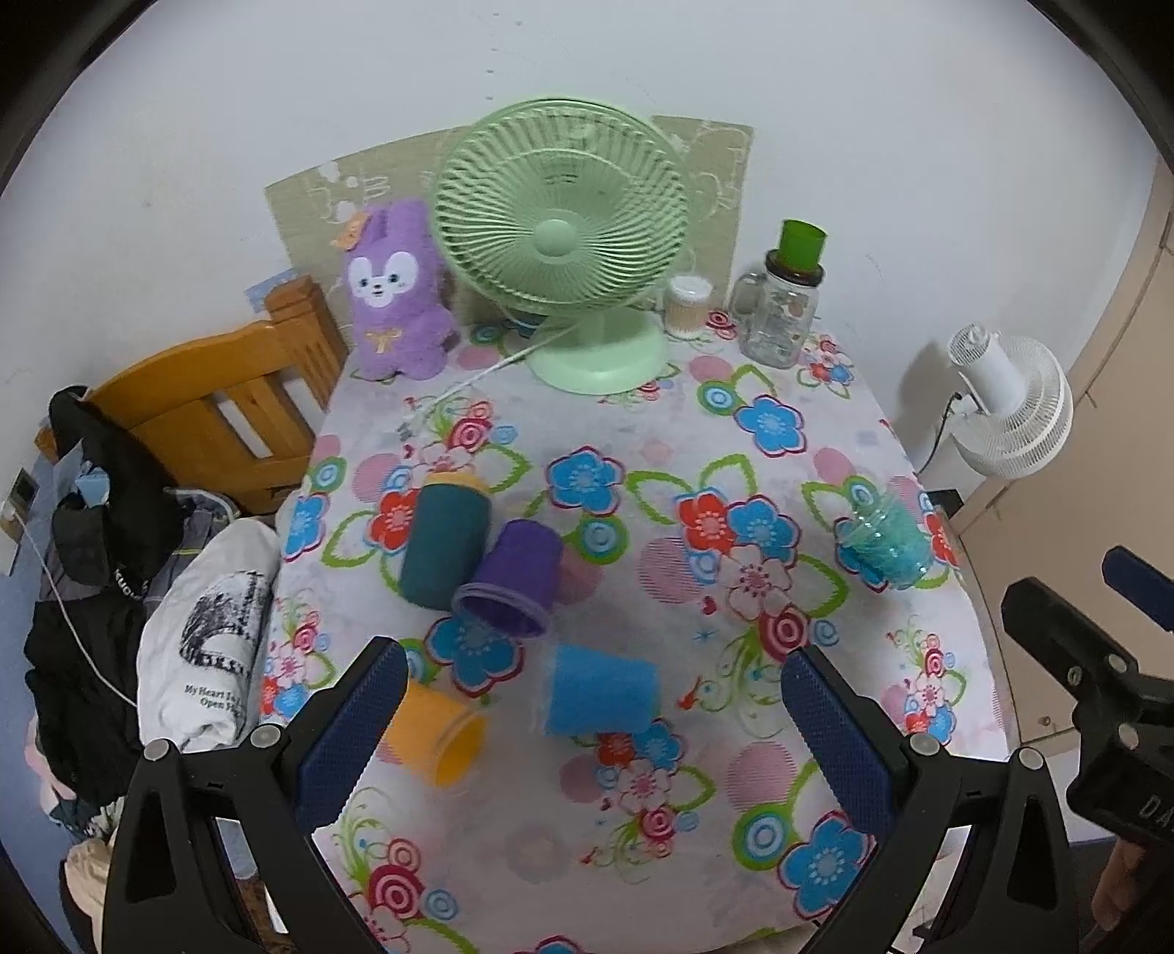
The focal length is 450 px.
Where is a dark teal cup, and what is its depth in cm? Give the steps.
Pixel: (442, 545)
Edges: (432, 609), (459, 484)
Size in the image = √((459 − 432)² + (609 − 484)²) = 128 px
Real size ≈ 10.8 cm
Distance = focal length × real size ÷ size in the image = 450 × 10.8 ÷ 128 = 38.0 cm
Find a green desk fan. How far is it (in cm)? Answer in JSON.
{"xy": [569, 243], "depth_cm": 30.7}
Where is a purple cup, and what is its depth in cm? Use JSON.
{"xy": [512, 578], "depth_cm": 31.6}
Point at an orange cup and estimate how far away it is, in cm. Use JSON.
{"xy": [439, 740], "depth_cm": 24.8}
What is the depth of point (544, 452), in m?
0.46
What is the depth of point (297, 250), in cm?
43.2
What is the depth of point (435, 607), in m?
0.36
